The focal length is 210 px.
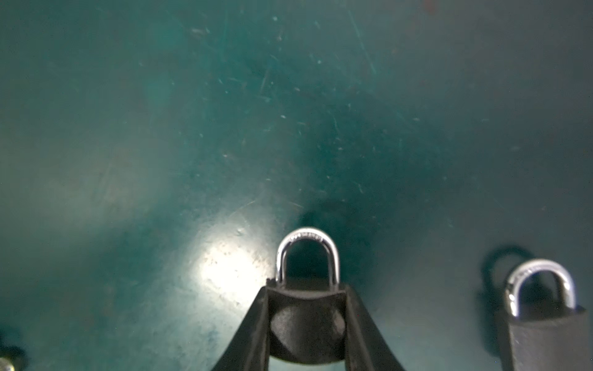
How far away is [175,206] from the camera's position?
10.4 cm

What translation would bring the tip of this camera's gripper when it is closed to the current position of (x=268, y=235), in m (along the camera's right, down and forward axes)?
(-0.018, -0.025, 0.008)

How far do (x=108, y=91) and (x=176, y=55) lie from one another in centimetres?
3.8

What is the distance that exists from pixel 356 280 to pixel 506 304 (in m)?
0.065

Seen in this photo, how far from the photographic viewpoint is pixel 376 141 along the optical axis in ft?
0.310

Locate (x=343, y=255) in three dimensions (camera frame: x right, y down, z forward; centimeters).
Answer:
(1.7, 3.4, 10.0)

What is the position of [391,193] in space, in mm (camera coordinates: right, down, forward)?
(38, 6, 96)

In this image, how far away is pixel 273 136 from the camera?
0.319 ft

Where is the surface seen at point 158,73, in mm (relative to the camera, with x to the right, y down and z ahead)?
(-70, -47, 98)

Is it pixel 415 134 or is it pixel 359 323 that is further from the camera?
pixel 415 134

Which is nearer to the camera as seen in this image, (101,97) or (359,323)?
(359,323)

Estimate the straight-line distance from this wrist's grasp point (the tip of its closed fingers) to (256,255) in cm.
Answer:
3.0

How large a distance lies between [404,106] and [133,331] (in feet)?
0.570

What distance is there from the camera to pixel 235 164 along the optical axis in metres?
0.100

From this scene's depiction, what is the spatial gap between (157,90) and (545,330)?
0.197 m

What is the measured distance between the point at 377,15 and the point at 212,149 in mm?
92

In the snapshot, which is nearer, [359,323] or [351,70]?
[359,323]

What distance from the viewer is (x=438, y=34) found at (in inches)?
3.49

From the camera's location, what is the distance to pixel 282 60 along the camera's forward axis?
0.308 ft

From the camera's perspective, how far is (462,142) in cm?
9.2

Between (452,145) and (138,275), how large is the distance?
6.48 inches

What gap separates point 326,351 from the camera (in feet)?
0.265

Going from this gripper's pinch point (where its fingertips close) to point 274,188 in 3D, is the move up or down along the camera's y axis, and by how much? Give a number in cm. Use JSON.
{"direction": "up", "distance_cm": 4.6}

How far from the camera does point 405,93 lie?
0.301 ft

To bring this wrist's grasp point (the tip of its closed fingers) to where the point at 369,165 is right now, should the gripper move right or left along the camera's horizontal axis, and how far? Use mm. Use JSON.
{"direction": "right", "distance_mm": 29}
